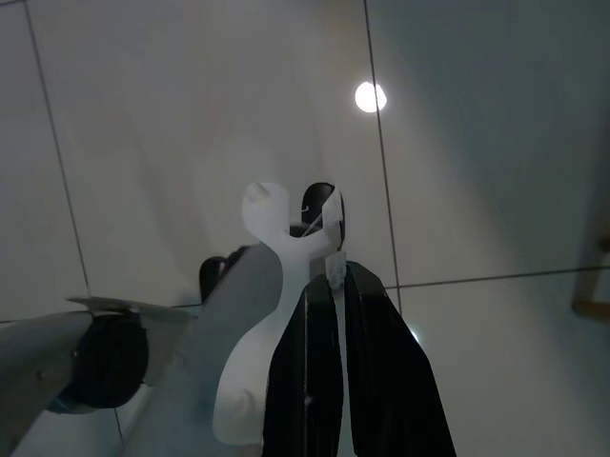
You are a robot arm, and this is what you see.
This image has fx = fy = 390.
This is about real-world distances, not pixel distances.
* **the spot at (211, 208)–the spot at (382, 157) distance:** 0.298 metres
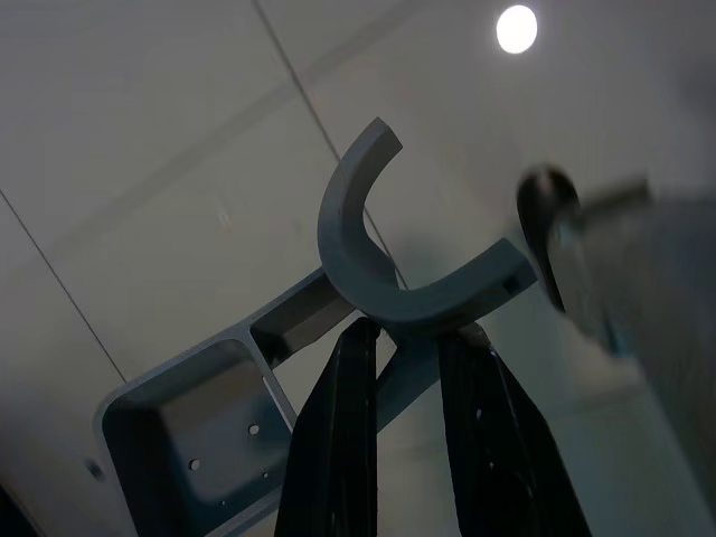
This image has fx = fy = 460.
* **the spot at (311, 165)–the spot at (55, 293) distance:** 0.539 metres
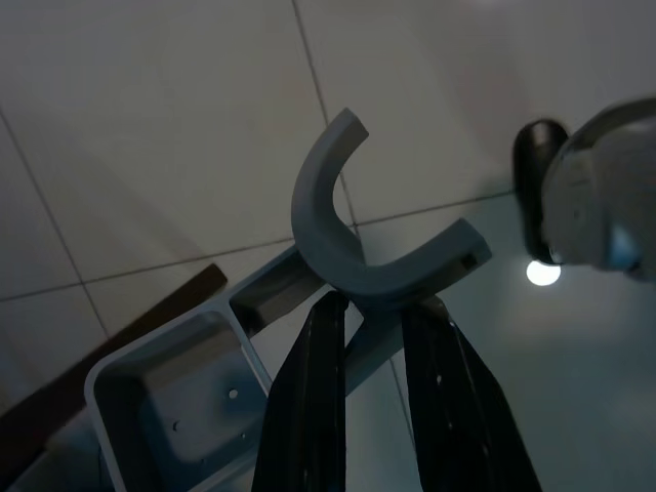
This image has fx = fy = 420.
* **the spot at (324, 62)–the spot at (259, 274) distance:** 0.524 metres
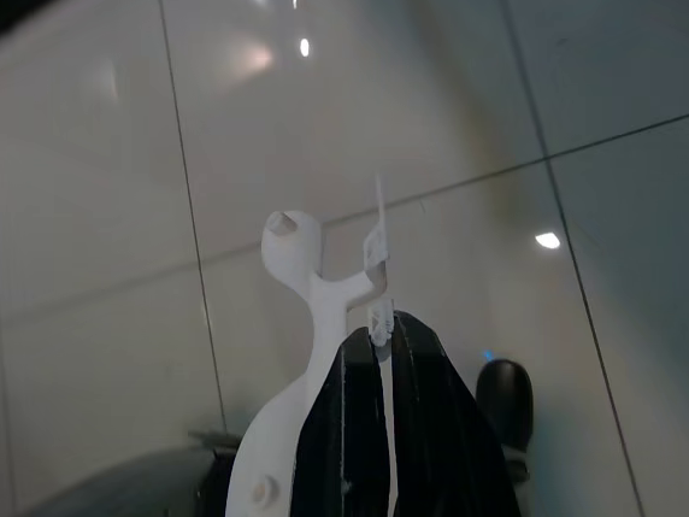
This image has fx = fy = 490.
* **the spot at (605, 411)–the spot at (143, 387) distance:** 0.706 metres
